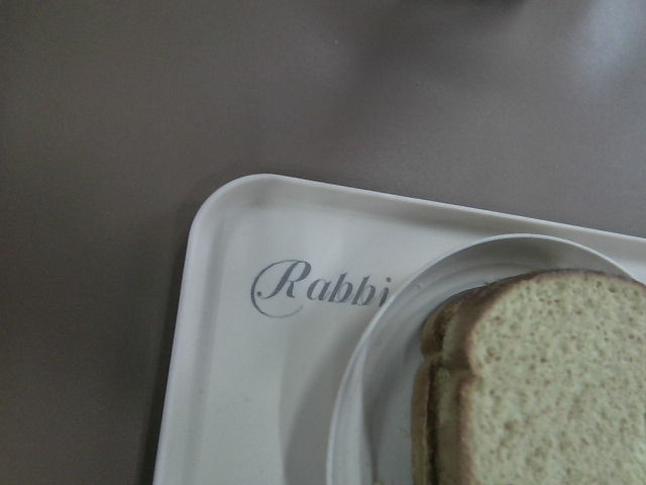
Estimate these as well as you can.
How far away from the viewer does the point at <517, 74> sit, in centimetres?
I'd say 28.1cm.
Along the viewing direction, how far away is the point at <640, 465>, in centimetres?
Close to 17.9cm.
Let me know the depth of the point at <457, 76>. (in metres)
I'd estimate 0.269m.
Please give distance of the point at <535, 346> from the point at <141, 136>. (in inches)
It's about 7.6in.
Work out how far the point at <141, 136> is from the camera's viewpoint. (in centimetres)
Looks like 21.9cm.
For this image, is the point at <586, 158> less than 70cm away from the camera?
yes
